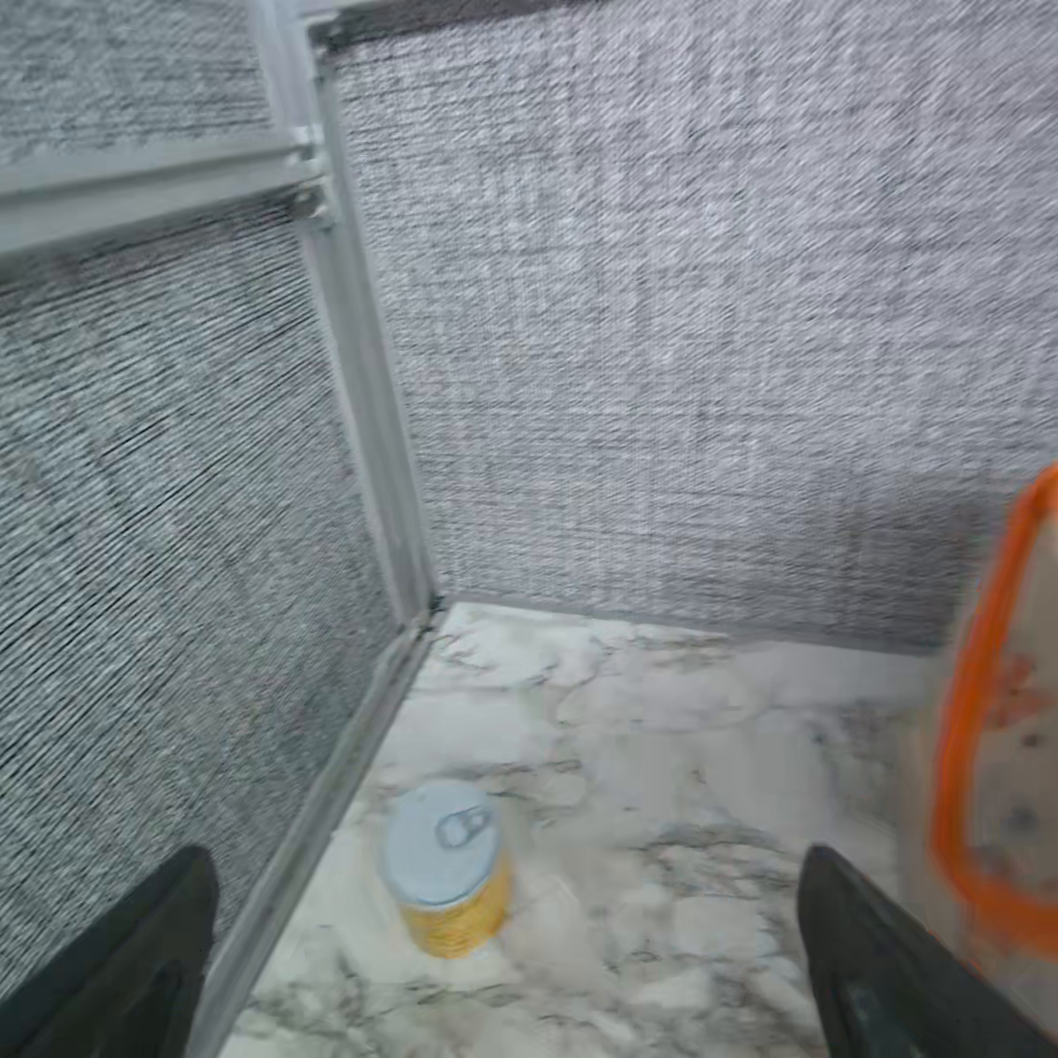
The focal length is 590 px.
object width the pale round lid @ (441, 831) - 69 millimeters
